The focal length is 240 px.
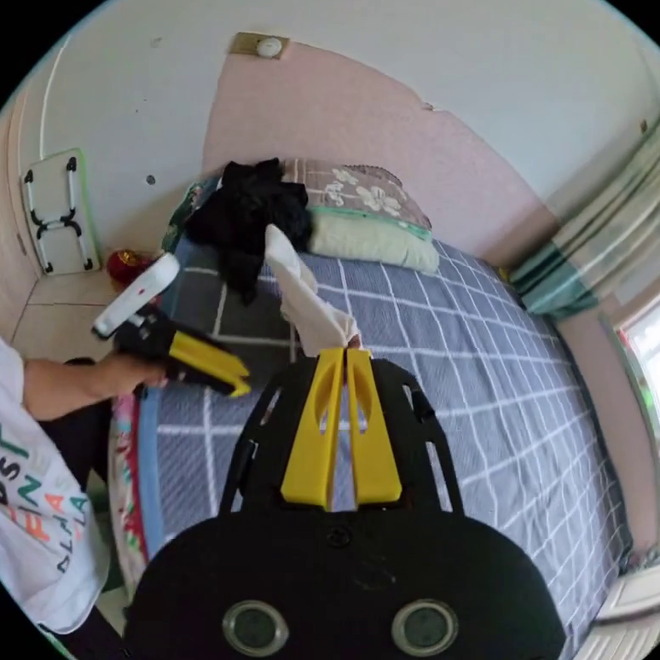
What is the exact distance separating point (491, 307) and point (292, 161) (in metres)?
0.944

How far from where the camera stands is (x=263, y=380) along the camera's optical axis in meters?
0.390

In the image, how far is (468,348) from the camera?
645mm

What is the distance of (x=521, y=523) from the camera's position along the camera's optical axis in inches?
14.22

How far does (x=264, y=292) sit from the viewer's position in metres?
0.499

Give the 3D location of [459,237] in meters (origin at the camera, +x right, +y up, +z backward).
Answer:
(0.636, 0.481, -1.044)

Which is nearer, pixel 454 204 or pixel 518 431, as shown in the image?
pixel 518 431

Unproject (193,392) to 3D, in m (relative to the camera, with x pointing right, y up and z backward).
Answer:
(-0.218, -0.094, -0.338)

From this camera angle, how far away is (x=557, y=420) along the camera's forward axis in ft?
2.052

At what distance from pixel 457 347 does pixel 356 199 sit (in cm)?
51.5

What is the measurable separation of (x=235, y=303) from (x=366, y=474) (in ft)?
1.491

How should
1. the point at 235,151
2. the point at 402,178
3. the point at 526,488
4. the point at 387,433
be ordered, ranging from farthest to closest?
the point at 402,178 > the point at 235,151 > the point at 526,488 > the point at 387,433

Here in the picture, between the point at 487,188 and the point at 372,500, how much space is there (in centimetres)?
123.2

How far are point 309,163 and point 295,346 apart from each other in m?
0.593

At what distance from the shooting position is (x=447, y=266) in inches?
35.55

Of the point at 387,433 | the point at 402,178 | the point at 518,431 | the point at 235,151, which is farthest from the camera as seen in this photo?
the point at 402,178

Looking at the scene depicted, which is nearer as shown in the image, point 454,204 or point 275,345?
point 275,345

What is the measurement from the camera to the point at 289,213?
517 mm

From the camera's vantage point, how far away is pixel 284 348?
0.442 meters

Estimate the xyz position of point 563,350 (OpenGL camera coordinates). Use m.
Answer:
(1.375, -0.086, -0.976)

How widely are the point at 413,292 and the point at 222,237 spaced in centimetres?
54.2

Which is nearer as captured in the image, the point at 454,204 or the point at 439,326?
the point at 439,326

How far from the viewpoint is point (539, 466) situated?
1.568 ft
